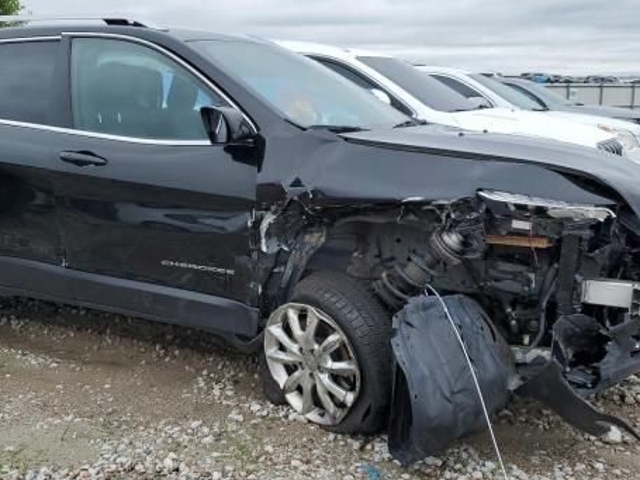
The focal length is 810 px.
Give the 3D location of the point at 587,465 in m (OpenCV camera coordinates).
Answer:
(1.14, 0.96, 3.54)

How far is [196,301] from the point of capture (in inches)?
156

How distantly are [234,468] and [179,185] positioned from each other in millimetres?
1349

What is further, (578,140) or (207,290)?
(578,140)

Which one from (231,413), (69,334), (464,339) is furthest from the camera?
(69,334)

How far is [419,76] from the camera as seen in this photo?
865 cm

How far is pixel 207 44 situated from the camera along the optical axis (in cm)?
421

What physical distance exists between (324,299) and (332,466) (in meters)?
0.72

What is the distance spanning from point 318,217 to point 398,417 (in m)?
0.95

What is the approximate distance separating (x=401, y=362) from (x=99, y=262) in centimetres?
178

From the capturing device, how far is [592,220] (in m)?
3.24

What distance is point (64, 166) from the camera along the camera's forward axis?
415cm

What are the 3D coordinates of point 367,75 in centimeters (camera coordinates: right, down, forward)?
(46, -159, 792)

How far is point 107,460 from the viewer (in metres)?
3.46

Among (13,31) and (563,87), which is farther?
(563,87)

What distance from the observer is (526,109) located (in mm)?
10985

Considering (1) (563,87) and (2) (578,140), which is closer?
(2) (578,140)

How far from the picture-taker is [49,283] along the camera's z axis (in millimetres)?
4372

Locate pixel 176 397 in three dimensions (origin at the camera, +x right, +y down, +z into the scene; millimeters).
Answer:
(-737, 810, 4125)

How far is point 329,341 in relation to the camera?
11.8 feet

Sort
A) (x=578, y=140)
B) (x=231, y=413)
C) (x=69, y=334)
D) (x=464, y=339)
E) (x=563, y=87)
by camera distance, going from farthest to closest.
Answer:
1. (x=563, y=87)
2. (x=578, y=140)
3. (x=69, y=334)
4. (x=231, y=413)
5. (x=464, y=339)

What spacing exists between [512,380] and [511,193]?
30.3 inches

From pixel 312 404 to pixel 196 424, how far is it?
57cm
